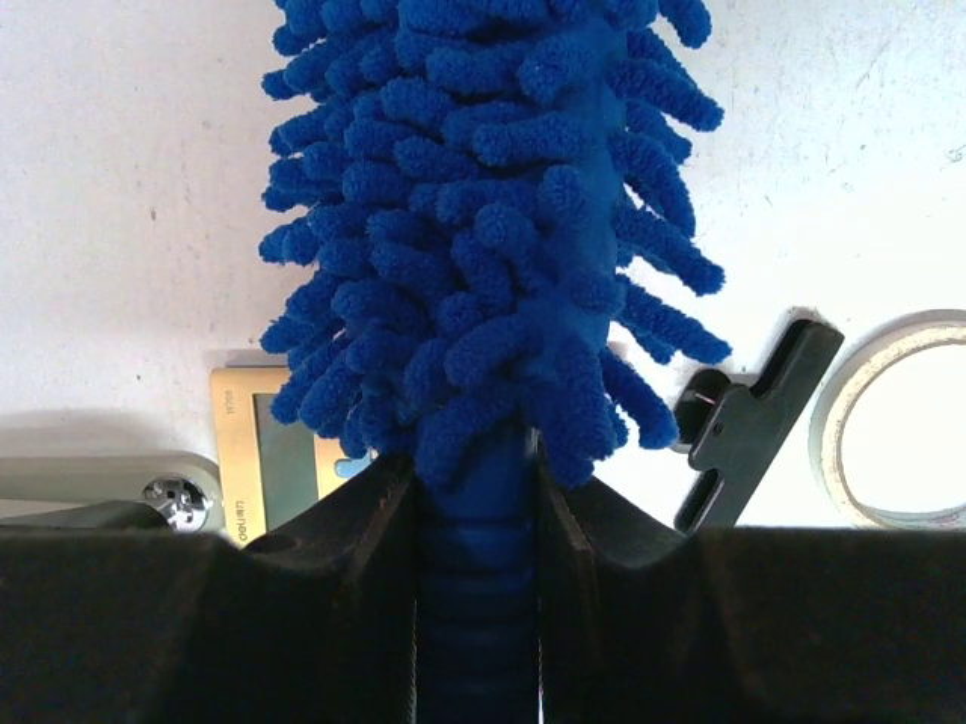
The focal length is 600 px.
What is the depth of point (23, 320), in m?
0.24
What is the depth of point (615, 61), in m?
0.11
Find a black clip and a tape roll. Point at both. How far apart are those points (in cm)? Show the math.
Black clip: pixel (747, 415), depth ≈ 22.3 cm
Tape roll: pixel (906, 424), depth ≈ 23.2 cm
Difference in the image plane ≈ 6.8 cm
Depth difference = 23.2 − 22.3 = 0.9 cm
Total distance = √(difference in the image plane² + depth difference²) = √(6.8² + 0.9²) = 6.9 cm
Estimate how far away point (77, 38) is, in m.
0.21
